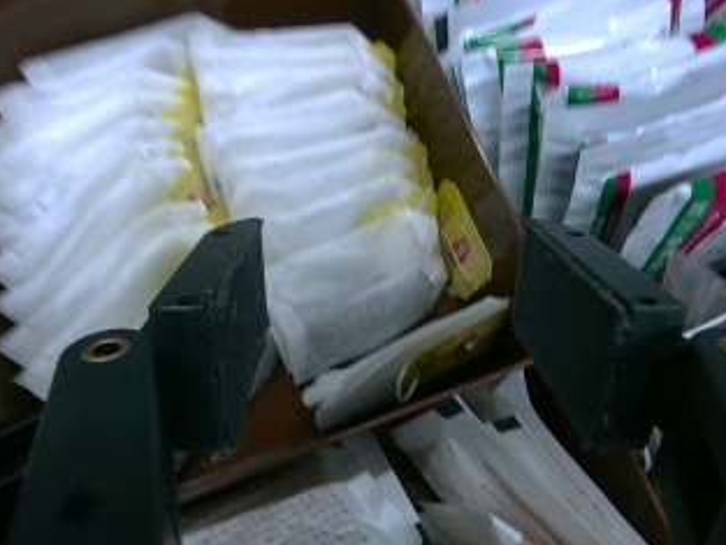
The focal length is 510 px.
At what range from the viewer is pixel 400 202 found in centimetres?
14.3

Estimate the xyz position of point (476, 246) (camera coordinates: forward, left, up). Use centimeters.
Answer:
(14.5, -3.3, 0.7)

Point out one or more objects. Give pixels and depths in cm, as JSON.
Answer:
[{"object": "yellow tag", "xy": [465, 242], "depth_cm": 14.8}]

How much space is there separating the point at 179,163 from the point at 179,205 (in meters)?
0.013

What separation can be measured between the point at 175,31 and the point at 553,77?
106mm

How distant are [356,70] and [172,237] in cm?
7.2

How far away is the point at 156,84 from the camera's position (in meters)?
0.142

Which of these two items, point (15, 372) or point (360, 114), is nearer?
point (15, 372)

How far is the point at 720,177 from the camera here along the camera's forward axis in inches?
4.41

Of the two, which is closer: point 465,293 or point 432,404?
point 432,404

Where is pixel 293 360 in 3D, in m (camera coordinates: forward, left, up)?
(0.135, 0.019, -0.024)

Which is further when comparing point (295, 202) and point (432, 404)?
point (295, 202)

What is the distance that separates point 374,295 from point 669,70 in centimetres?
9.7

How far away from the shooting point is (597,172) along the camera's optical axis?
12.3cm

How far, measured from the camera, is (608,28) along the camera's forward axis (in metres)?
0.142

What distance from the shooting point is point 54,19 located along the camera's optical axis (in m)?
0.129

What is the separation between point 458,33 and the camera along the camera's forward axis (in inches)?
5.45

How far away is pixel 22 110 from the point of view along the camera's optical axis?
13.0cm
